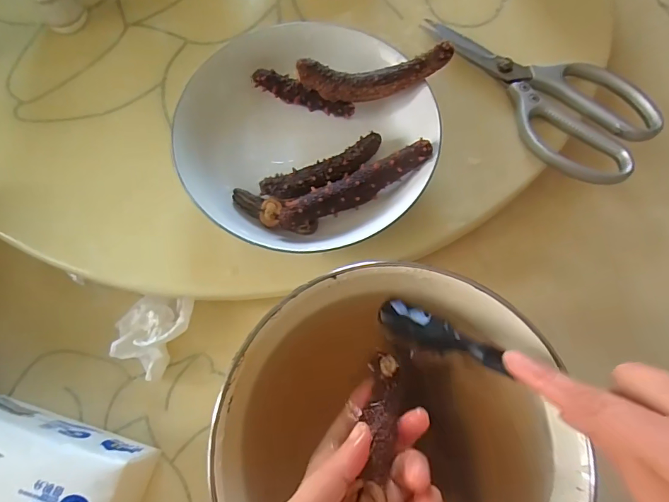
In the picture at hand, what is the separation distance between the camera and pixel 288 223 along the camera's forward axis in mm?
267

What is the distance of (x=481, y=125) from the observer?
0.329 m

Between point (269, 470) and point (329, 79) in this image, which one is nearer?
point (269, 470)

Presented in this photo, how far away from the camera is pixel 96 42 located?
362 millimetres

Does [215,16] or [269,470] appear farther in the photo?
[215,16]

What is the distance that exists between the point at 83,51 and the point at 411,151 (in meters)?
0.307

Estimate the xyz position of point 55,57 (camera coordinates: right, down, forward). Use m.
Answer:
(-0.245, -0.170, 0.356)

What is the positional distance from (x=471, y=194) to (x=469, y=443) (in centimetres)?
17.6

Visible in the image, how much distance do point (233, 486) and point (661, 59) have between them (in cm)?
51.2

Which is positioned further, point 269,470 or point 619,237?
point 619,237

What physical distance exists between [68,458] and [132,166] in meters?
0.208

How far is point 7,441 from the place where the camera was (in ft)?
0.802

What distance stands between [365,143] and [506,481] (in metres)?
0.240

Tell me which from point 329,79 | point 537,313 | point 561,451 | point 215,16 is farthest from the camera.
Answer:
point 215,16

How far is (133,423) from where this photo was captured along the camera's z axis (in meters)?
0.300

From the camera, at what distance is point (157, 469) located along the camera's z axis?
0.287 metres

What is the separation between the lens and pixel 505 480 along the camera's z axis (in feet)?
0.826

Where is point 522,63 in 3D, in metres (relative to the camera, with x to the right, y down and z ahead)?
(0.156, -0.156, 0.338)

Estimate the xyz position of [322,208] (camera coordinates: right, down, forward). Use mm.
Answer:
(-8, -29, 273)

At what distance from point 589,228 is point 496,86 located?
14.3cm

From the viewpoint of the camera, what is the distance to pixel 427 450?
0.274 m

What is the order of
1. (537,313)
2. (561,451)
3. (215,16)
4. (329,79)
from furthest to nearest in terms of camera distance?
(215,16)
(537,313)
(329,79)
(561,451)

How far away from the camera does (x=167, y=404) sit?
0.303 meters
